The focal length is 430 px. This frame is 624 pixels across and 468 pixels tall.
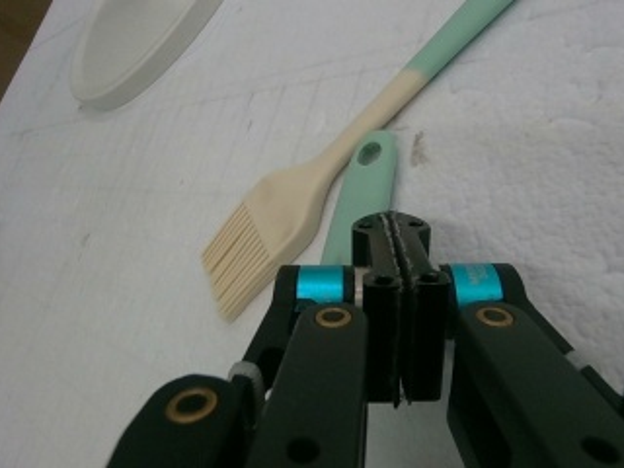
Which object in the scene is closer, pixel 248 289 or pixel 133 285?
pixel 248 289

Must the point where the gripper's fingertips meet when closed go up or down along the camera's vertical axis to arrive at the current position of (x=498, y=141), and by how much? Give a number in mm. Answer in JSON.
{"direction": "up", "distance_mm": 30}

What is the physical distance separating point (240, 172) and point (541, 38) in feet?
0.366

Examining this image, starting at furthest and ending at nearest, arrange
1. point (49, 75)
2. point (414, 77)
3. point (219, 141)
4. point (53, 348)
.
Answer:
point (49, 75)
point (53, 348)
point (219, 141)
point (414, 77)

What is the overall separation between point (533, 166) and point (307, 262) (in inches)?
2.68

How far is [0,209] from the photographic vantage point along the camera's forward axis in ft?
1.223

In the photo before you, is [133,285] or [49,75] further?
[49,75]

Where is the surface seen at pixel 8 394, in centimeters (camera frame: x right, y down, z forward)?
(-15.8, 8.4, 23.3)

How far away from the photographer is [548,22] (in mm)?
105

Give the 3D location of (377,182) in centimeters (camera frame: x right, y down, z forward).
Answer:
(1.8, -1.4, 11.6)

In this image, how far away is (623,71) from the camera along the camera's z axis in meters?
0.089

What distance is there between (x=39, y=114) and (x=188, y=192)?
30.5 centimetres

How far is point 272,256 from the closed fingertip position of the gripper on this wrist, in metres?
0.036

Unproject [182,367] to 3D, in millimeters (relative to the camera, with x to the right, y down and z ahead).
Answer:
(-45, 46, 150)

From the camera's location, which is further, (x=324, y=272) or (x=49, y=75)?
(x=49, y=75)

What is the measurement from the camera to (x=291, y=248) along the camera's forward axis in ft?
0.427

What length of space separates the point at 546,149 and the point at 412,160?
35 millimetres

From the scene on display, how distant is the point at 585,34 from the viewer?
0.098 metres

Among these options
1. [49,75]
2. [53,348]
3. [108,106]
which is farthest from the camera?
[49,75]

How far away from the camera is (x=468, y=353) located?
0.062 metres

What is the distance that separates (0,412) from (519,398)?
27.1cm

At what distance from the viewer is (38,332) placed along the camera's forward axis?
0.238 metres

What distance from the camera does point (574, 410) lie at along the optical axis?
4.6 centimetres

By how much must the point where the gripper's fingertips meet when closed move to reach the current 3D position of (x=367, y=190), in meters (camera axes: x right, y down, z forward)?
(-0.002, -0.018, 0.005)

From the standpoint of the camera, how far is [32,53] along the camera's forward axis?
1.780 feet

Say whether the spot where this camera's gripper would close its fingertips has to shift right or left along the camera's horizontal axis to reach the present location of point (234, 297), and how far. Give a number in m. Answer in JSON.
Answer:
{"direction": "left", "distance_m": 0.042}

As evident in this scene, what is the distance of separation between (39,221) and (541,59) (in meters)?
0.314
